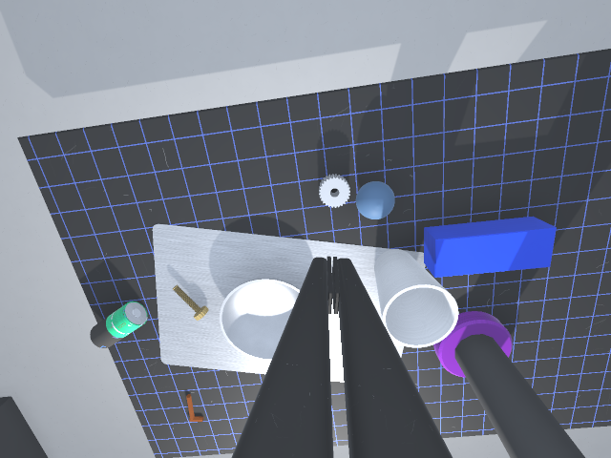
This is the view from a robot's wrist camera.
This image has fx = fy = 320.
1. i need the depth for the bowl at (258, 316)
40.4 centimetres
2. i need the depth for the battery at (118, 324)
38.0 centimetres
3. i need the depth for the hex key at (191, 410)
46.2 centimetres
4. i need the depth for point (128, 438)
156.4 centimetres
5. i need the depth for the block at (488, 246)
32.7 centimetres
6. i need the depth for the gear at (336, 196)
33.5 centimetres
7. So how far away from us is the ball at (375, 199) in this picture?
31.3 centimetres
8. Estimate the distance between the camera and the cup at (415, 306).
34.1 centimetres
